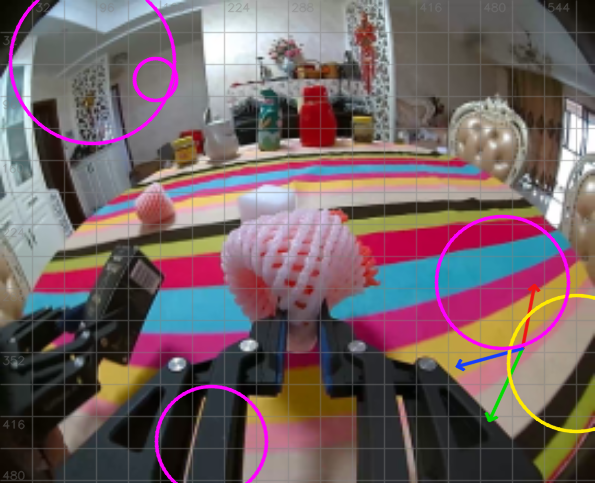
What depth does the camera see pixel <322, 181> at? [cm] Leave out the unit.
48.3

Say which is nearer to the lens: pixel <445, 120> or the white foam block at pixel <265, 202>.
white foam block at pixel <265, 202>

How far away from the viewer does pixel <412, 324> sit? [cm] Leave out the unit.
18.6

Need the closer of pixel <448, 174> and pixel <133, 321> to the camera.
pixel <133, 321>

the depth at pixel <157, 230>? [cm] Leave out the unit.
36.5

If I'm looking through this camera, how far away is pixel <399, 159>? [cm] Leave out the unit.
62.0

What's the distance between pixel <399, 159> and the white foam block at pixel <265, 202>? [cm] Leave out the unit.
53.4

